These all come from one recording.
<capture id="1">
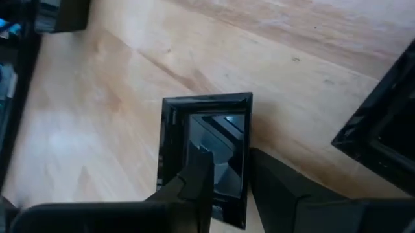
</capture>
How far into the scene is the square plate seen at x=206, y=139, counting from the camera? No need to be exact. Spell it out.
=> Eleven centimetres
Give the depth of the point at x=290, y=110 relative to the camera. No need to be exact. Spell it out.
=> Ten centimetres
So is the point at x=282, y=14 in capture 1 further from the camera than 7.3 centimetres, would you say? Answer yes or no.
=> Yes
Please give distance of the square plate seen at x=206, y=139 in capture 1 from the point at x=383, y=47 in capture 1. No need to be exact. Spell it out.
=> Nine centimetres
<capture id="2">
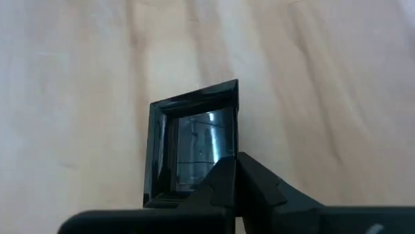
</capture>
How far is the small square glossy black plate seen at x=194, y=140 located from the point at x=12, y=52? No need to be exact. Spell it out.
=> Eighteen centimetres
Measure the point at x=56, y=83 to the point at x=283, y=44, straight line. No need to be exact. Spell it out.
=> Seventeen centimetres
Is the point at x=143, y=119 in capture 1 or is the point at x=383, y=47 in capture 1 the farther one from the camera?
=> The point at x=143, y=119 in capture 1
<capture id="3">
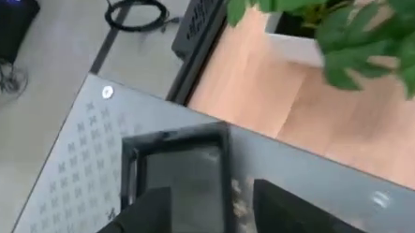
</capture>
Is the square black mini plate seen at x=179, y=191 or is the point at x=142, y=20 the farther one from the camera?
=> The point at x=142, y=20
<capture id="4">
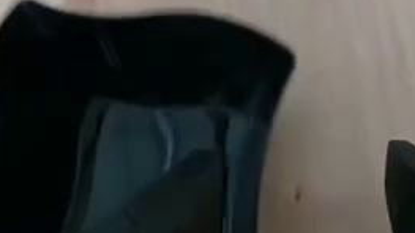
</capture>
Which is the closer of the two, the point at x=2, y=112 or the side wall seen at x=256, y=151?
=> The side wall seen at x=256, y=151
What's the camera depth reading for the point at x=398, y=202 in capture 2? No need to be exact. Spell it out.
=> Eleven centimetres
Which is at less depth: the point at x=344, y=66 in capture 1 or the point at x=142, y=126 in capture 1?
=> The point at x=344, y=66 in capture 1
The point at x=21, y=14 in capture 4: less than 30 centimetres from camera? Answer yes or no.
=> Yes
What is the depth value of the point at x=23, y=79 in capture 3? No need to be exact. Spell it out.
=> One hundred eighty-three centimetres
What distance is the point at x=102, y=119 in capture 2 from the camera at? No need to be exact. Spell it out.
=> Sixteen centimetres
